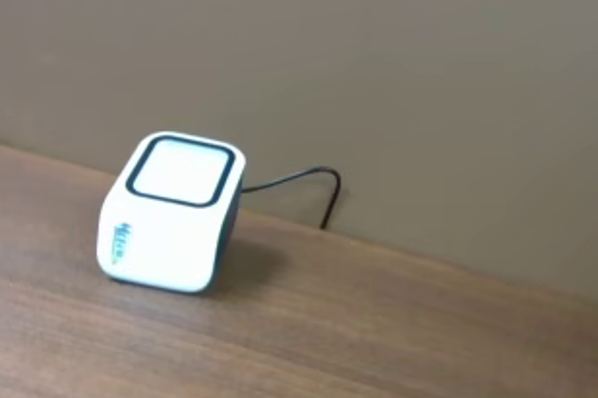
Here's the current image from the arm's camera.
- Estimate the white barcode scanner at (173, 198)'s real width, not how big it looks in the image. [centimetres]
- 9.2 centimetres.
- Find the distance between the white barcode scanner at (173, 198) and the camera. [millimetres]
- 473 millimetres.
